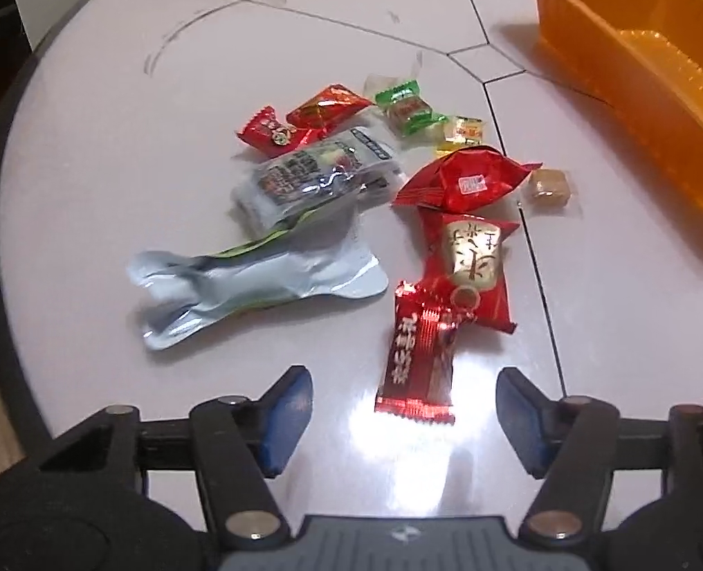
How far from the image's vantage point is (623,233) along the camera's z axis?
26.7 centimetres

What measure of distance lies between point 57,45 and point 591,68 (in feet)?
1.545

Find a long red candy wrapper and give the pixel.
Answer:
(418,354)

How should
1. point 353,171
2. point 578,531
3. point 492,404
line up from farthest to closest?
point 353,171 → point 492,404 → point 578,531

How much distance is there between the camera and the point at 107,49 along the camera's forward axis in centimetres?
37.9

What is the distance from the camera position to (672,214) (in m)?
0.276

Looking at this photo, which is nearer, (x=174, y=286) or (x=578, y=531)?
(x=578, y=531)

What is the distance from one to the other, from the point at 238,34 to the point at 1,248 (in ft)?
0.818

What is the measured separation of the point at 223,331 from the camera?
23.4 centimetres

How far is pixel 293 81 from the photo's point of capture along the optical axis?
0.342 m

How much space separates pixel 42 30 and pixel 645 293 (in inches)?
59.65

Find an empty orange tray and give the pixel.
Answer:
[695, 76]

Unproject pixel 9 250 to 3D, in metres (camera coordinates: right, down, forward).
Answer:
(-0.206, -0.017, 0.259)

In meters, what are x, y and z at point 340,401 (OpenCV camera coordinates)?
(-0.005, 0.049, 0.215)

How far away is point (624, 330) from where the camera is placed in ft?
0.760

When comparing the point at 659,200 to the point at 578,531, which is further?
the point at 659,200

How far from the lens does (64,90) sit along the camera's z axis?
1.141 feet

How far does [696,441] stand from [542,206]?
0.223 metres

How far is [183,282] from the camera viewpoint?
21.9 centimetres

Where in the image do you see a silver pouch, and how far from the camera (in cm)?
(252,284), 22.2 cm
